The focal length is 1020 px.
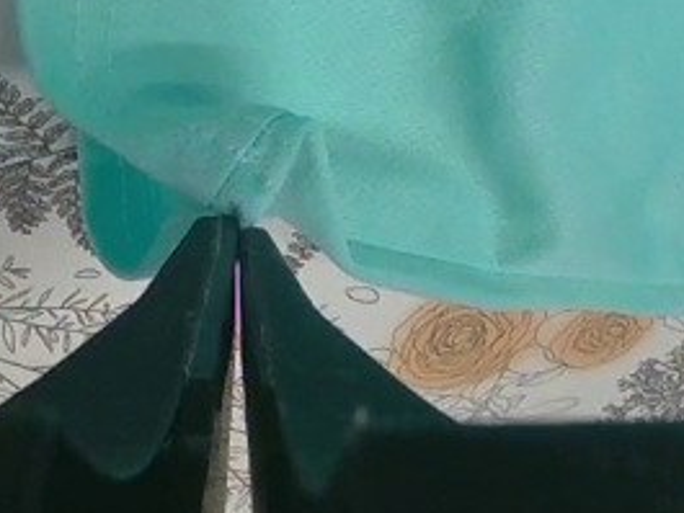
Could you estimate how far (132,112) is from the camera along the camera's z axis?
166 mm

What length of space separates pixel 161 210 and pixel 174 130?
1.5 cm

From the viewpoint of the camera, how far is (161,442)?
0.07 m

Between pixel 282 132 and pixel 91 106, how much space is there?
33 millimetres

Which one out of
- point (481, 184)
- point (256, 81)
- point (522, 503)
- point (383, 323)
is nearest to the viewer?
point (522, 503)

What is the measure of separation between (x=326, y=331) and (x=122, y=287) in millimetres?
110

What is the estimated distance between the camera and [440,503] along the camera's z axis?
33 millimetres

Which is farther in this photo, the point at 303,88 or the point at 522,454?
the point at 303,88

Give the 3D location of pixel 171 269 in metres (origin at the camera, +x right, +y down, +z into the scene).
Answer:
(-0.020, 0.001, 0.121)

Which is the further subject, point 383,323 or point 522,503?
point 383,323

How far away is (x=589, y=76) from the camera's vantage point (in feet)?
0.62

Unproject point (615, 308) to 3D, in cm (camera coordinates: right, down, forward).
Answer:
(6.0, 1.1, 23.5)

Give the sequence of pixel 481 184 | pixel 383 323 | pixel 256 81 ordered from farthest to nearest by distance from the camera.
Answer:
pixel 383 323, pixel 481 184, pixel 256 81

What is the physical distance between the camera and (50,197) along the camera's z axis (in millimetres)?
181

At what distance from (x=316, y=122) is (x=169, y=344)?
0.09 metres

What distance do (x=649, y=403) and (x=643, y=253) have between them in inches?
3.51

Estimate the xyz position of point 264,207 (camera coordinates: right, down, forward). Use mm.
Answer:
(-13, -8, 169)

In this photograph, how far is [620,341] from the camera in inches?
10.82

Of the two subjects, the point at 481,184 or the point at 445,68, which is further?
the point at 481,184

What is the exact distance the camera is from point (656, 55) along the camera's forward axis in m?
0.19

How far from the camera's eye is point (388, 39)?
0.568 ft

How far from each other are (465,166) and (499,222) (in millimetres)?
17

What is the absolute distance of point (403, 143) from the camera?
0.19 meters
